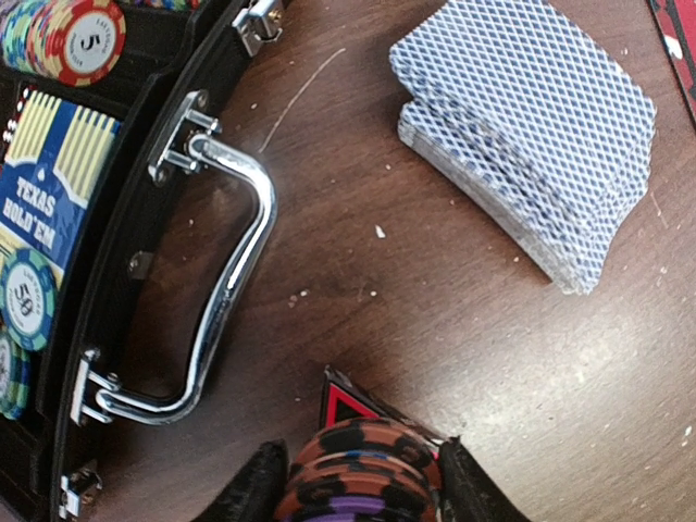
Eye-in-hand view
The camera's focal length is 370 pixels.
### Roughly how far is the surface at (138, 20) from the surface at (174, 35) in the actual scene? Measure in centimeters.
The distance from the surface at (138, 20) to the surface at (174, 35) is 2.3 cm.

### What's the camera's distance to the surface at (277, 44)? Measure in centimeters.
The camera is separated from the surface at (277, 44) by 12.9 cm.

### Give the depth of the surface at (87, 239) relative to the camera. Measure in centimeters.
The surface at (87, 239) lies at roughly 9.1 cm from the camera.

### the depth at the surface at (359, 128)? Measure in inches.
The surface at (359, 128) sits 5.0 in from the camera.

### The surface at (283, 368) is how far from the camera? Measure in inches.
The z-distance from the camera to the surface at (283, 368) is 5.0 in.

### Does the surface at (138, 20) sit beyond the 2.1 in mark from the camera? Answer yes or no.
Yes

